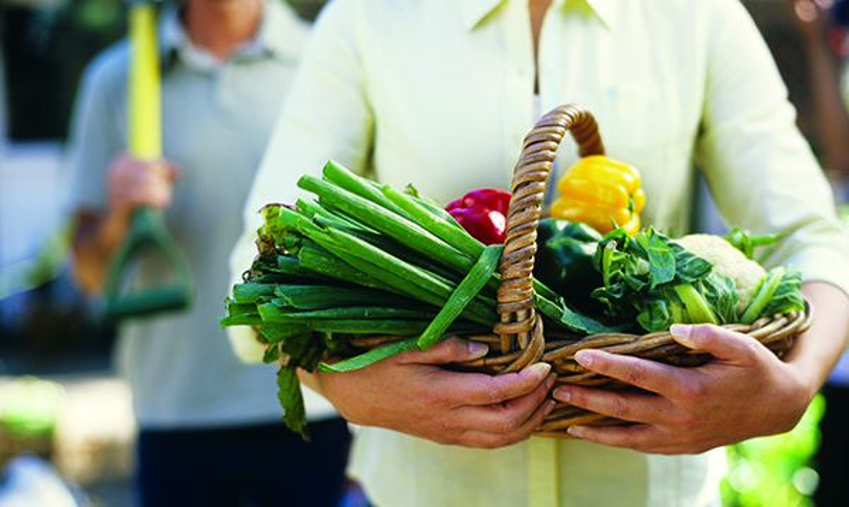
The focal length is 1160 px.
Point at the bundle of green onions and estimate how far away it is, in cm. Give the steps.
Pixel: (368, 281)
Edge pixels: (235, 286), (609, 329)
Apparent size = √((609 - 235)² + (329 - 286)²) = 376 px
Physical size ≈ 30.4 cm
Distance = focal length × physical size / apparent size = 1160 × 30.4 / 376 = 93.8 cm
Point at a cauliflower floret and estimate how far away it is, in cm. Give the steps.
Pixel: (728, 264)
Edge pixels: (691, 234), (756, 289)
Apparent size = √((756 - 691)² + (289 - 234)²) = 85 px
Physical size ≈ 7.3 cm
Distance = focal length × physical size / apparent size = 1160 × 7.3 / 85 = 99.6 cm
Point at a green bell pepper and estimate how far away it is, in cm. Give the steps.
Pixel: (569, 262)
Edge pixels: (552, 218), (590, 315)
Apparent size = √((590 - 552)² + (315 - 218)²) = 104 px
Physical size ≈ 8.8 cm
Distance = focal length × physical size / apparent size = 1160 × 8.8 / 104 = 98.2 cm
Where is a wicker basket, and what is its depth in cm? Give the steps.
Pixel: (518, 289)
Edge pixels: (512, 181), (623, 422)
Apparent size = √((623 - 512)² + (422 - 181)²) = 265 px
Physical size ≈ 20.9 cm
Distance = focal length × physical size / apparent size = 1160 × 20.9 / 265 = 91.5 cm
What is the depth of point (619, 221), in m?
1.071
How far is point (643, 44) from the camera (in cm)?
112.5
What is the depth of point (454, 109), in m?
1.105
